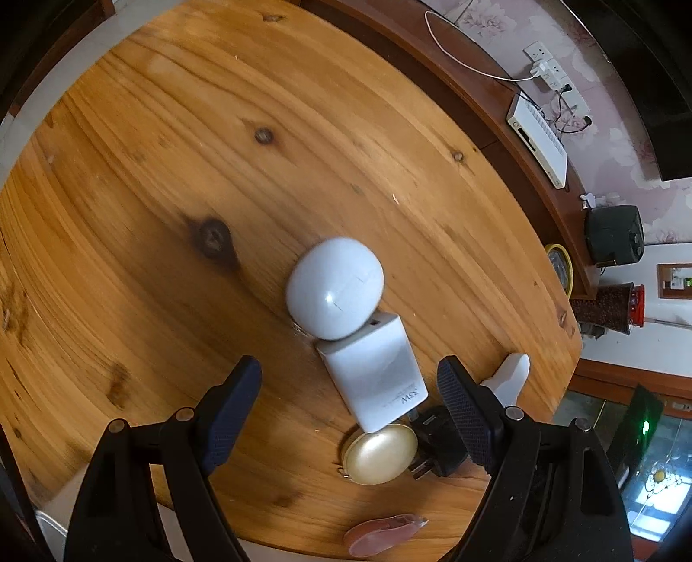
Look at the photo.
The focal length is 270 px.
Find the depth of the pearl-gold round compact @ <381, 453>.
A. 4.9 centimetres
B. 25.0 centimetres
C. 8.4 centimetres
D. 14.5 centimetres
D.
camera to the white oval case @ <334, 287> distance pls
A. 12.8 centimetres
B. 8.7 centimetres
A.
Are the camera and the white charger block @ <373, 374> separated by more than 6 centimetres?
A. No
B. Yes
B.
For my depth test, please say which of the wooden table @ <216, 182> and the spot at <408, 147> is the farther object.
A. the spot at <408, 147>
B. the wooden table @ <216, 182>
A.
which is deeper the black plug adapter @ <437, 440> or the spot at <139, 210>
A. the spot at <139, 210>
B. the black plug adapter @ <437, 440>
B.
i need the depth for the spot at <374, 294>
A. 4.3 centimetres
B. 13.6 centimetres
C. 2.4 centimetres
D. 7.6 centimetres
B.
